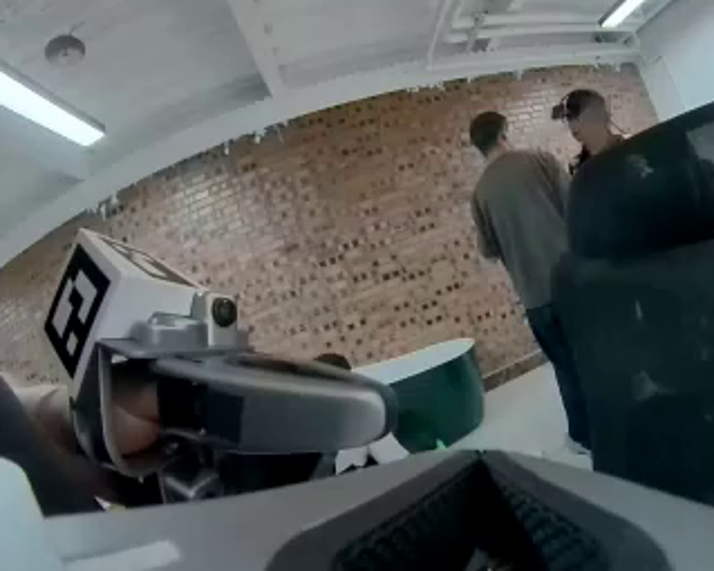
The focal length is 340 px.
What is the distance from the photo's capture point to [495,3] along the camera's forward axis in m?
1.961

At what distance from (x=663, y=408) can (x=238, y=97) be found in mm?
3065

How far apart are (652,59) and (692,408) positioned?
3.836 m

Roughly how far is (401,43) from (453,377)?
2.537 m

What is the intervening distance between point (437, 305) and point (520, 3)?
2.353 metres

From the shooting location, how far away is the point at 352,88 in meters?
2.480

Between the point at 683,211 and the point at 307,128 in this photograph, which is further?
the point at 307,128

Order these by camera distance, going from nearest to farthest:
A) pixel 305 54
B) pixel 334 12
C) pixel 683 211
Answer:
pixel 683 211 → pixel 334 12 → pixel 305 54

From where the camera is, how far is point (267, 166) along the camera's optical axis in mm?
2521

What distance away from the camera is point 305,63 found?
2438 mm

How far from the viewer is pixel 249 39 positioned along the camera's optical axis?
1870mm

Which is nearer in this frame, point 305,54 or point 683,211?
point 683,211

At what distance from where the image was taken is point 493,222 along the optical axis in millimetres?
1238

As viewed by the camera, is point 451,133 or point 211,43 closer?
point 211,43

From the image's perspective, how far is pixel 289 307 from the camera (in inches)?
98.59

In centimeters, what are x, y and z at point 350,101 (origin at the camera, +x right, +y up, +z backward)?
(-11.9, 138.9, -249.1)

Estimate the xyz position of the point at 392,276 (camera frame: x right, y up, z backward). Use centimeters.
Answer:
(25.0, 6.4, -245.9)

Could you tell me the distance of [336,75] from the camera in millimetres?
2493

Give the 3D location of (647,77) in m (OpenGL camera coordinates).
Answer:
(2.725, 2.213, -2.214)

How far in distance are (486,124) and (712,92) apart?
105.05 inches

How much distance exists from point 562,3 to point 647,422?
3226 mm

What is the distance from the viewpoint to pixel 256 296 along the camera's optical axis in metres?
2.520

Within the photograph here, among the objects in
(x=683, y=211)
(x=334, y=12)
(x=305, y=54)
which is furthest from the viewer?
(x=305, y=54)
